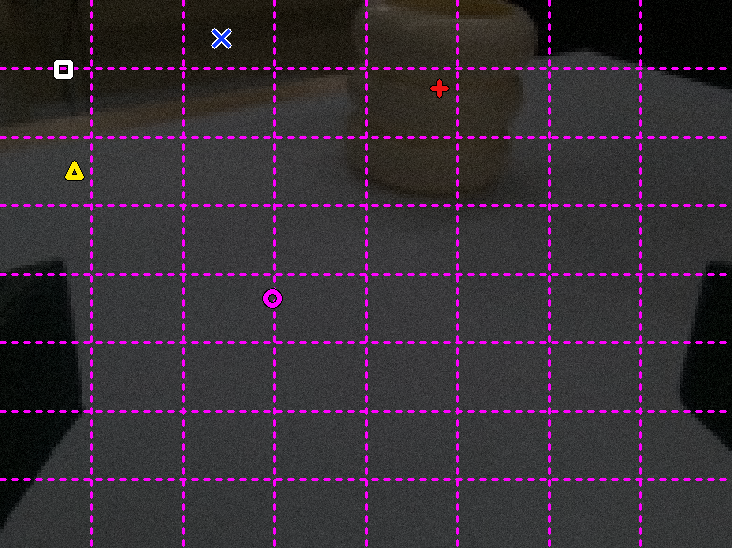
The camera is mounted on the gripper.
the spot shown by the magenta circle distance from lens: 272 mm
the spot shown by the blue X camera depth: 1615 mm
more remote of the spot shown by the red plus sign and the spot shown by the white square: the spot shown by the white square
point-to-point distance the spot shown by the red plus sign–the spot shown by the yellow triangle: 222 mm
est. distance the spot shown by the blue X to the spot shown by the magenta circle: 1530 mm
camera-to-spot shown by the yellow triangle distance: 362 mm
